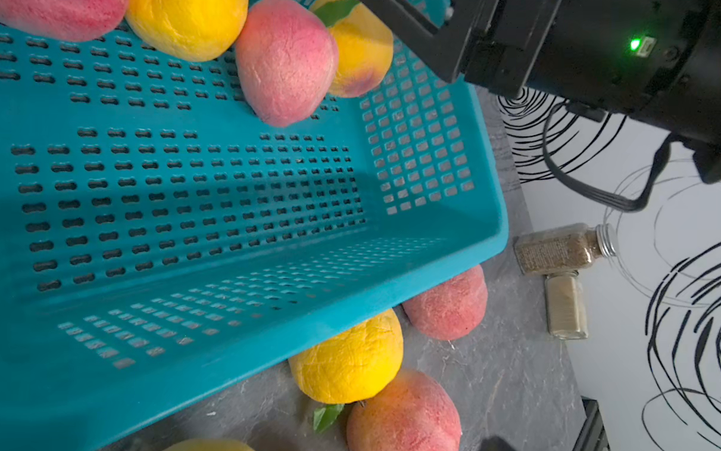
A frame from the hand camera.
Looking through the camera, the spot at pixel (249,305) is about 7 inches away.
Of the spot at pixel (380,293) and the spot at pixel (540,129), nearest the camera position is the spot at pixel (380,293).
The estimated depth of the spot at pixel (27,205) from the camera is 7 inches.
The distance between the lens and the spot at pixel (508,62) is 7 inches.
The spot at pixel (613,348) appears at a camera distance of 28 inches.
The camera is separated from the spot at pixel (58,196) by 7 inches.
